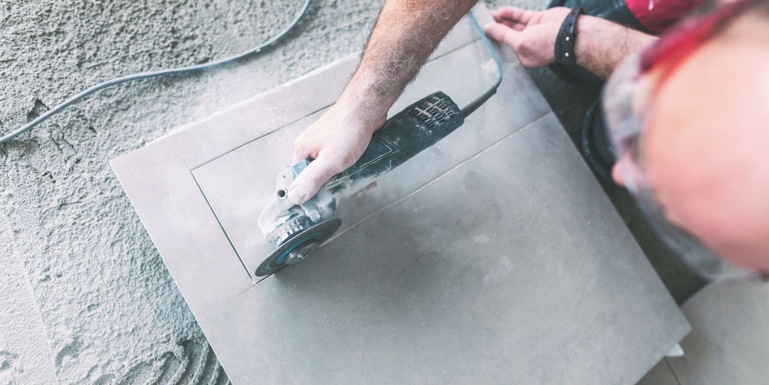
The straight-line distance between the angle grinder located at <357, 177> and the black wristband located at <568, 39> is 38.8 cm.
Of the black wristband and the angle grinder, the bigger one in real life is the angle grinder.
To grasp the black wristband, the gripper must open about 3.0 cm.
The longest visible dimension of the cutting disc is 11.5 cm.
